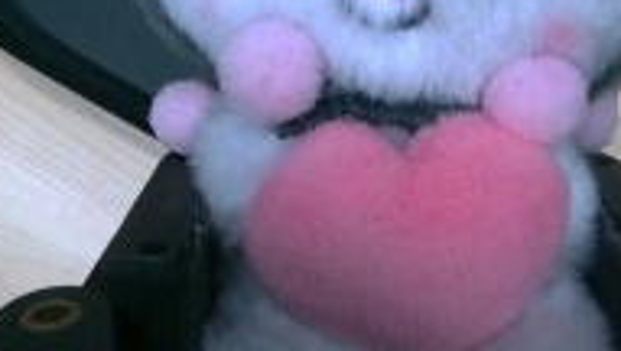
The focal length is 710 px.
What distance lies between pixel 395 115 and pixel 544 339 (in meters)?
0.029

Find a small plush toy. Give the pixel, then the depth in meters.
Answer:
[404,151], 0.077 meters

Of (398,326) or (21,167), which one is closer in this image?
(398,326)

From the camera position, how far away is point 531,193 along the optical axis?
7.3cm

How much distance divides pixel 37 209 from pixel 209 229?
25.6 cm

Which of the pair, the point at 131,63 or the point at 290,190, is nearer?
the point at 290,190

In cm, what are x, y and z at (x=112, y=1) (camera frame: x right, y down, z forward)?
(-8.5, -7.5, 30.6)

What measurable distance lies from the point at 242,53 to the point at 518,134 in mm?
32

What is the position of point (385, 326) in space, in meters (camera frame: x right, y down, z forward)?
(0.008, 0.016, 0.073)

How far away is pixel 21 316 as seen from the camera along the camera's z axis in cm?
7.2

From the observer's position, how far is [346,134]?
7.6 centimetres

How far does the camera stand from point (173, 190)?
0.302 ft

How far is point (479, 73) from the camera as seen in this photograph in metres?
0.078

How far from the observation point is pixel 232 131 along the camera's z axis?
87 mm

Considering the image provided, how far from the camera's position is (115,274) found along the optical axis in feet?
0.247

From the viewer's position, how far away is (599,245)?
8.3cm

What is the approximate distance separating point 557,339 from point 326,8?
0.142ft
